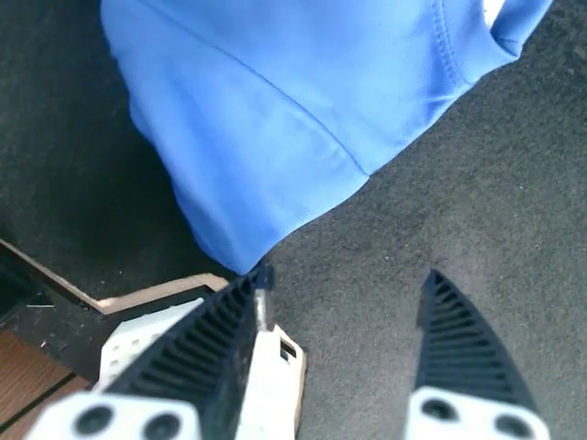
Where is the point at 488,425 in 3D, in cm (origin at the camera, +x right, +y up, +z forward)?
(3.5, -3.7, 7.3)

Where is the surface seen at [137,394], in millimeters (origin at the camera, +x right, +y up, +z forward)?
(-29, -34, 80)

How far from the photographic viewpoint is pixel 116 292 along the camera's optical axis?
22.7 centimetres

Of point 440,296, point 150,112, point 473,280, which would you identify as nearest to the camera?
point 440,296

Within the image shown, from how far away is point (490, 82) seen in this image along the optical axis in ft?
0.680

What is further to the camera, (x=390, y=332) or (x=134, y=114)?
(x=390, y=332)

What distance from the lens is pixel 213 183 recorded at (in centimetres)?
20.0

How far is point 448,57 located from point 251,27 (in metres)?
0.093

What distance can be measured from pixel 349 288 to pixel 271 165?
0.271ft

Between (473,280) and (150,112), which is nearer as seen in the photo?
(150,112)

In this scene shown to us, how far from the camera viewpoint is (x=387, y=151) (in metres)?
0.211

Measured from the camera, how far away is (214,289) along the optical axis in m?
0.229

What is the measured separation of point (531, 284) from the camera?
23.8 centimetres

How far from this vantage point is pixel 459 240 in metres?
0.229

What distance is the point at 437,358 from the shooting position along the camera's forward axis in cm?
9.1

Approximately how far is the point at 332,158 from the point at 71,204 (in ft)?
0.443

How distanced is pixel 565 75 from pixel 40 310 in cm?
29.9

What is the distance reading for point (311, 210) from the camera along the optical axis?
215 millimetres

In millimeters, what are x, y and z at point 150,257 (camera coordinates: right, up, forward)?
(-74, -23, 223)

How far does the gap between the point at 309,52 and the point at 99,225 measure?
13.7 cm

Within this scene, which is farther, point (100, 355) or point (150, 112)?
point (100, 355)

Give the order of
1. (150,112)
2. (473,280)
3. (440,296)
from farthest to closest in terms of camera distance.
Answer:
(473,280), (150,112), (440,296)

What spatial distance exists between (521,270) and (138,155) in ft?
0.709
